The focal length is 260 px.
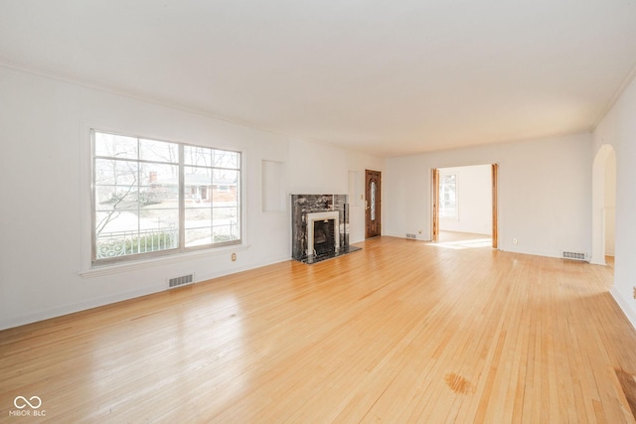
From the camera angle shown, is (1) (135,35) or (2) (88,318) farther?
(2) (88,318)

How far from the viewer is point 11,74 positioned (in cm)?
263

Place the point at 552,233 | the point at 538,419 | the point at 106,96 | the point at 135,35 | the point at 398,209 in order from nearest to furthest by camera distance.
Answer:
the point at 538,419 < the point at 135,35 < the point at 106,96 < the point at 552,233 < the point at 398,209

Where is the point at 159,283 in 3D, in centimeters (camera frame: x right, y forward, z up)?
(-226, 367, -102)

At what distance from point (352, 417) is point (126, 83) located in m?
3.96

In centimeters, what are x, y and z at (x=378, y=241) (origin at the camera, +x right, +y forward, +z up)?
(177, 758, -88)

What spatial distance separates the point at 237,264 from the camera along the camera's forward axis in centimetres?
458

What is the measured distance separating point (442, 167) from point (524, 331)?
555 cm

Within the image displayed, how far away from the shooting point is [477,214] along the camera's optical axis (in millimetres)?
8977

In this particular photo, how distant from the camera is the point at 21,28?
2.04m

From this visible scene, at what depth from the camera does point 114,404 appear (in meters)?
1.66

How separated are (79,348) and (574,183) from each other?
8.26 m

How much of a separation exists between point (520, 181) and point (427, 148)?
2.20 m

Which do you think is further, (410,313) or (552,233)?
(552,233)

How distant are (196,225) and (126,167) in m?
1.25

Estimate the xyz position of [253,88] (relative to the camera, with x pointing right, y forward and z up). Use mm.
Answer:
(-781, 3135, 1501)

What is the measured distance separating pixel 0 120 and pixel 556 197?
29.1 feet

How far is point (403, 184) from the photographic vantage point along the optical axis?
26.6 ft

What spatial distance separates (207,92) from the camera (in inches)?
128

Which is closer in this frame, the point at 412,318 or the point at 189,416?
the point at 189,416

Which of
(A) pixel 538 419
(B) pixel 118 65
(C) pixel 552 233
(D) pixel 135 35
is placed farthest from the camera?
(C) pixel 552 233

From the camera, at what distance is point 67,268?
9.73 ft

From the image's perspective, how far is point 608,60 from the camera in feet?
8.17
